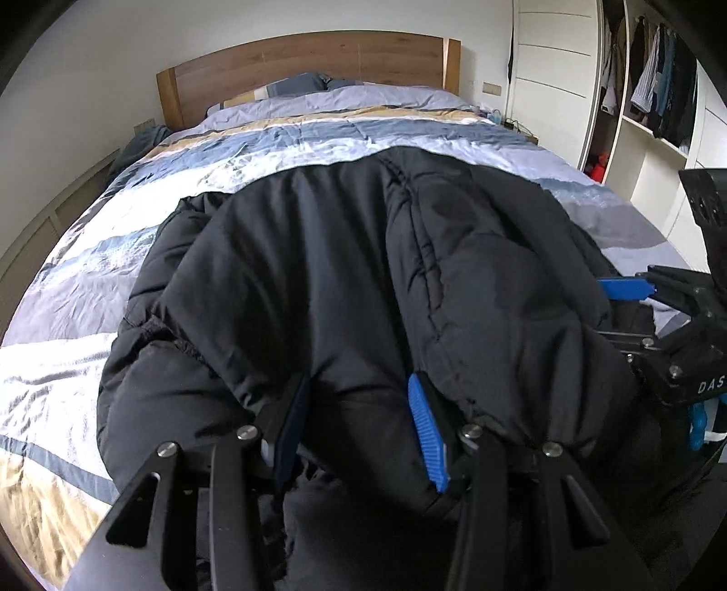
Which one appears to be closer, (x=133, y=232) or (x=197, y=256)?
(x=197, y=256)

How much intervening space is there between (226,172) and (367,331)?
0.609 meters

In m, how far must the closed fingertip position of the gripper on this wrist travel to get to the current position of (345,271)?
0.052

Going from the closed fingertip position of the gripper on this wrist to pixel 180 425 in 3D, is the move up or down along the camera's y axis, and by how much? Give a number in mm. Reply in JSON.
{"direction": "down", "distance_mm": 20}

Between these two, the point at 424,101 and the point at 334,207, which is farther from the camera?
the point at 424,101

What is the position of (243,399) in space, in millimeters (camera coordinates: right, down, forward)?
(-51, 41, 110)

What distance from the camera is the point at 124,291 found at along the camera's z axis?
278 millimetres

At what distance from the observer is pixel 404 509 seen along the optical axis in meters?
0.083

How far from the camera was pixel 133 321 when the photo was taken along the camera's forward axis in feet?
0.496

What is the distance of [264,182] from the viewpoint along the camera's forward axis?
176 mm

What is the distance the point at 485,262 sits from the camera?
0.109 metres

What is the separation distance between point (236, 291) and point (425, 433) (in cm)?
10.3

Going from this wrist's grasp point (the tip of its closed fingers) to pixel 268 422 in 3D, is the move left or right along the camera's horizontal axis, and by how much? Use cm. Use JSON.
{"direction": "left", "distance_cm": 2.7}

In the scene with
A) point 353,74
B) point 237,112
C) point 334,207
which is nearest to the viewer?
point 334,207

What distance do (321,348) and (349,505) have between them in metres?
0.068

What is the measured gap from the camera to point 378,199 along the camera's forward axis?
15.4 cm

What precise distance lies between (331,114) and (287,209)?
1147mm

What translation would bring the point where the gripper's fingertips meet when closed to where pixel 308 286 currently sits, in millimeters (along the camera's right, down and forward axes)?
(-25, -44, 3)

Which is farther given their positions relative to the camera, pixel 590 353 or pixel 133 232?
pixel 133 232

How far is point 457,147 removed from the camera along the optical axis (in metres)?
0.624

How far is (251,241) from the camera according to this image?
0.140 m

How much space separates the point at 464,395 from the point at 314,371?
63 mm

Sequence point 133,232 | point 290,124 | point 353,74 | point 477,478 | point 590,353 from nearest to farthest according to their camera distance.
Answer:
point 477,478 → point 590,353 → point 133,232 → point 290,124 → point 353,74

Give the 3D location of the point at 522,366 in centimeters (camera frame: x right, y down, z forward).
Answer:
(5.8, 2.1, 8.6)

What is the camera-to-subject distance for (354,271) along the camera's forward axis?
0.132m

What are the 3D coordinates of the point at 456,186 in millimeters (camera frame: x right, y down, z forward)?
(55, -68, 142)

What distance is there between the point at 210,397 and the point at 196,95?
5.961ft
